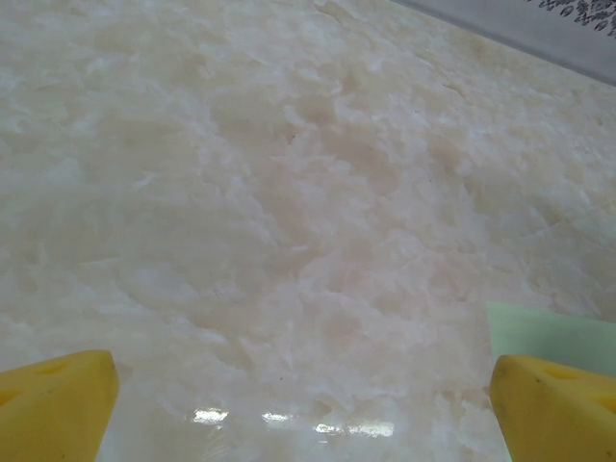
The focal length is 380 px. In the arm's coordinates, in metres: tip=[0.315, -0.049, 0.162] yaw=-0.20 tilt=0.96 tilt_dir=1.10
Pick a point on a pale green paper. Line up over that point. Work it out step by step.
Pale green paper: at (576, 342)
Going straight down, the gripper lands at: (211, 397)
Offset right in the image ≈ 0.302 m
Offset up in the image ≈ 0.050 m
Image right, in the arm's axes = (cos(yaw), sin(yaw)) = (cos(-0.20), sin(-0.20)) = (0.980, -0.199)
Image up, in the arm's axes = (-sin(yaw), cos(yaw)) = (0.199, 0.980)
Move = offset right × image right + offset up × image up = 0.302 × (0.980, -0.199) + 0.050 × (0.199, 0.980) = (0.306, -0.011) m
Goal = tip + move = (0.315, -0.049) + (0.306, -0.011) = (0.621, -0.060) m
Length of the move = √(0.306² + (-0.011)²) = 0.306 m
Lined up to begin with (within 0.02 m)? 0.306 ≥ 0.02, so no
